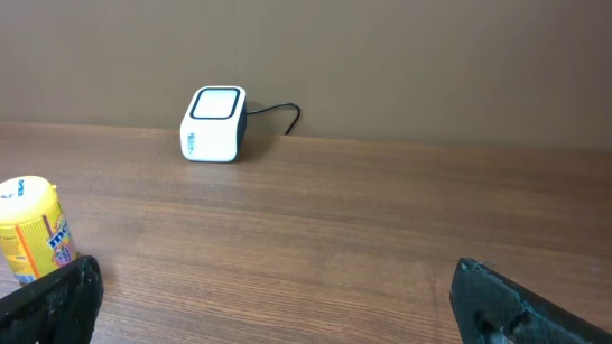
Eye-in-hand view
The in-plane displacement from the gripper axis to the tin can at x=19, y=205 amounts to 23 cm to the left and 11 cm down.
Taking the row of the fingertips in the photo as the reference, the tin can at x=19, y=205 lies above it.
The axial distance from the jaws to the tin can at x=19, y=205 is 19 cm.
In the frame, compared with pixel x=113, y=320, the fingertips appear higher.
